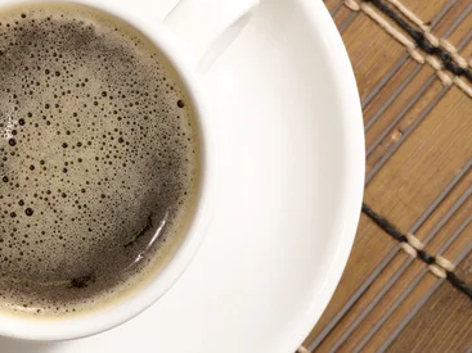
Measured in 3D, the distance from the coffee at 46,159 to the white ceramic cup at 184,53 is 44 millimeters.
